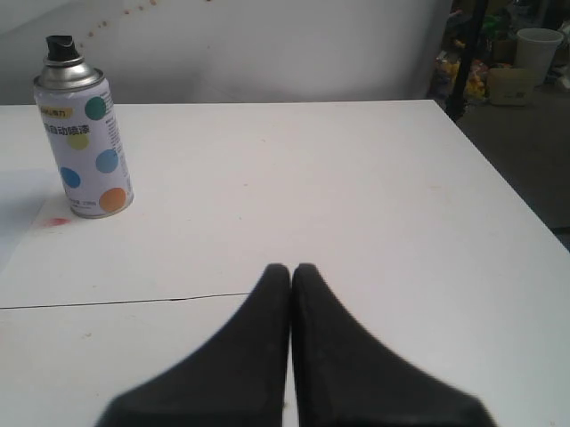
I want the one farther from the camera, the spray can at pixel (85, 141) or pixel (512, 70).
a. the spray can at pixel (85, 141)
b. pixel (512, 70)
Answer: b
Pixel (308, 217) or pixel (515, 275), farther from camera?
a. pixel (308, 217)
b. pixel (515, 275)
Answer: a
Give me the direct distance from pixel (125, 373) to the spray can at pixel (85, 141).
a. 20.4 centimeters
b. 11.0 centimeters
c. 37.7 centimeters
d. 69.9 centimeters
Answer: a
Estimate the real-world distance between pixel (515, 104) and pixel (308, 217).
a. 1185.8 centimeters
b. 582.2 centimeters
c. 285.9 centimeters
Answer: c
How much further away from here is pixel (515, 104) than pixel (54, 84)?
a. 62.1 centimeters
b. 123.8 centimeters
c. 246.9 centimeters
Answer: c
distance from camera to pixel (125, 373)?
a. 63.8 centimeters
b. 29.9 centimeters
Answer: b
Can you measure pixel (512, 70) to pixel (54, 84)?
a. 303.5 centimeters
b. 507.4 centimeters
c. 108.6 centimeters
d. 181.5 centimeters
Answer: a
